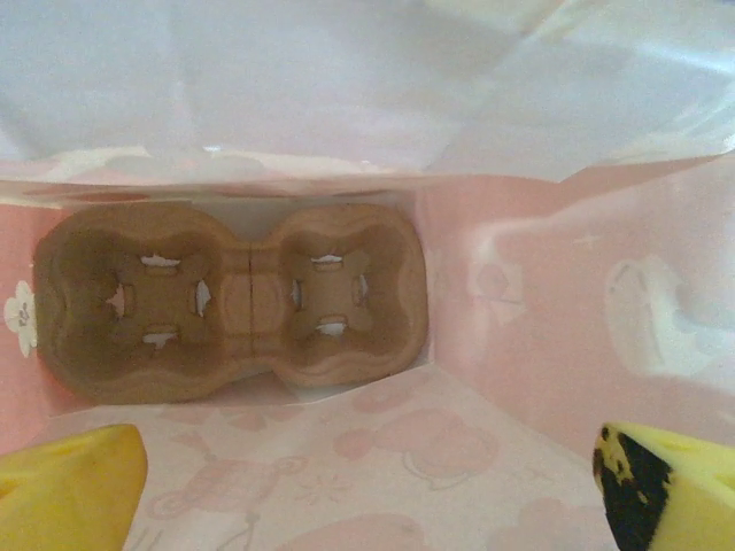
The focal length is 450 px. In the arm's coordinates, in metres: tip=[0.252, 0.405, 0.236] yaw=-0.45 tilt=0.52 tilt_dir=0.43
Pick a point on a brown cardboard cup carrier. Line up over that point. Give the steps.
Brown cardboard cup carrier: at (230, 297)
Going straight down, the gripper lands at: (259, 318)
Gap right in the image ≈ -0.016 m
Gap up in the image ≈ 0.013 m
Image right, in the arm's axes = (cos(yaw), sin(yaw)) = (cos(-0.45), sin(-0.45)) = (0.900, -0.435)
Image up, in the arm's axes = (-sin(yaw), cos(yaw)) = (0.435, 0.900)
Move = gap right × image right + gap up × image up = -0.016 × (0.900, -0.435) + 0.013 × (0.435, 0.900) = (-0.009, 0.019) m
New position = tip + move = (0.252, 0.405) + (-0.009, 0.019) = (0.243, 0.424) m
Distance to move = √((-0.009)² + 0.019²) = 0.021 m
Lined up already (within 0.02 m)? 0.021 ≥ 0.02, so no
